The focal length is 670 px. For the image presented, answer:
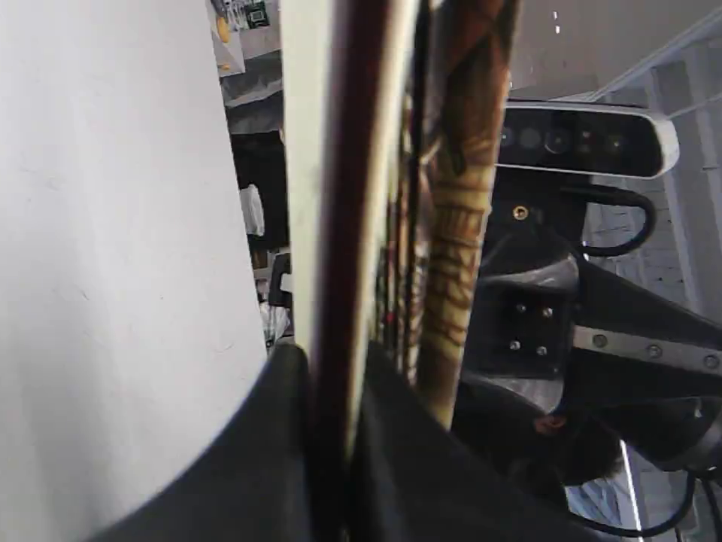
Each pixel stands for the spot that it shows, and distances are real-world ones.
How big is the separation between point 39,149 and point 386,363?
0.839ft

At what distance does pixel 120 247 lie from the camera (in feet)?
1.265

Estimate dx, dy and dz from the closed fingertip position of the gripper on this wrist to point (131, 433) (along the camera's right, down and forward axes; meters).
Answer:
(-0.119, 0.061, 0.245)

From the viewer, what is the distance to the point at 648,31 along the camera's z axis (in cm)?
462.1

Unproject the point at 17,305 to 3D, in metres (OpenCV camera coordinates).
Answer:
(-0.138, 0.014, 0.267)

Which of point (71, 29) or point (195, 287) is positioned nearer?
point (71, 29)

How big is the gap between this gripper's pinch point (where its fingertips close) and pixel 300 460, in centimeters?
3.7

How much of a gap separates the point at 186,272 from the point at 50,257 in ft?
0.679

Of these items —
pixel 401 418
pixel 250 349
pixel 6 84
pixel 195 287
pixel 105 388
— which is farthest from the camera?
pixel 250 349

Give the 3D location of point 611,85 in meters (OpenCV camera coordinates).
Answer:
(1.813, -1.348, 5.008)

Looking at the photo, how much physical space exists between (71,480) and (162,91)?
1.068 ft

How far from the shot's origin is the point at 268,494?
0.071m

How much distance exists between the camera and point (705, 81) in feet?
15.065

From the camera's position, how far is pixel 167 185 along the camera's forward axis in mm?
492

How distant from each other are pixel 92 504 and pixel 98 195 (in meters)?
0.159

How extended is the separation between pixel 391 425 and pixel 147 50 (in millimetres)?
482

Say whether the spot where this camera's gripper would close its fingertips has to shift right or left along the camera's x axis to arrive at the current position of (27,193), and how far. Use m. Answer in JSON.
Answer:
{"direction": "left", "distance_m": 0.139}

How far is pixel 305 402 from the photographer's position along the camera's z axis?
0.098 m

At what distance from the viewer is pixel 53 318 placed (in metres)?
0.296

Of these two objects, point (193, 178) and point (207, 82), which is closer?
point (193, 178)

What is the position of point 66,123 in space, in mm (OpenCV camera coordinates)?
(-150, -75, 336)

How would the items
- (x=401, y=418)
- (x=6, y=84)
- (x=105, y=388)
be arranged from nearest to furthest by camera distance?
(x=401, y=418) < (x=6, y=84) < (x=105, y=388)

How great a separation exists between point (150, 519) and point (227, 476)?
11 millimetres

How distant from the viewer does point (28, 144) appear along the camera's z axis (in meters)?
0.293

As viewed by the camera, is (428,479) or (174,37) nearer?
(428,479)

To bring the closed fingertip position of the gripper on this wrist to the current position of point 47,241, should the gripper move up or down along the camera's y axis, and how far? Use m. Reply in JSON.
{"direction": "up", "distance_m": 0.040}

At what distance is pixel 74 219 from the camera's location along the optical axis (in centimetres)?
33.0
